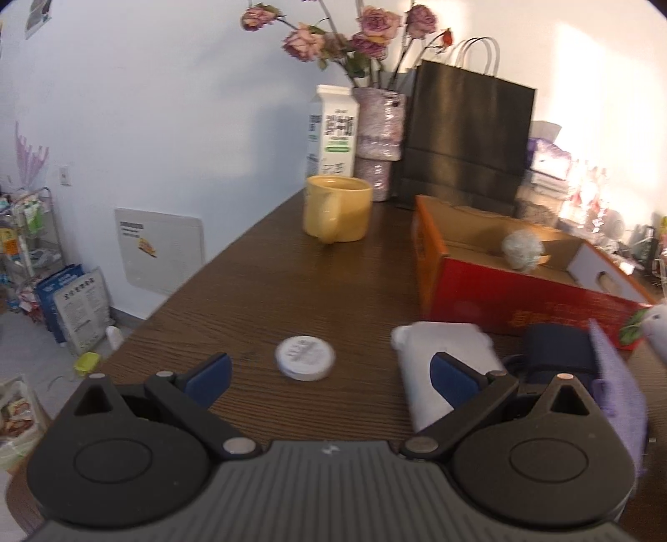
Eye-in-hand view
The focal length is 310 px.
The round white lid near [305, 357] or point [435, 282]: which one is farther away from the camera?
Point [435, 282]
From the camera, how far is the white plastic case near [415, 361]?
Approximately 190 mm
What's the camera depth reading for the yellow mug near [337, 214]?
Approximately 374 mm
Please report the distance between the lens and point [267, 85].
Approximately 670 mm
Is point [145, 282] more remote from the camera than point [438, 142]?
Yes
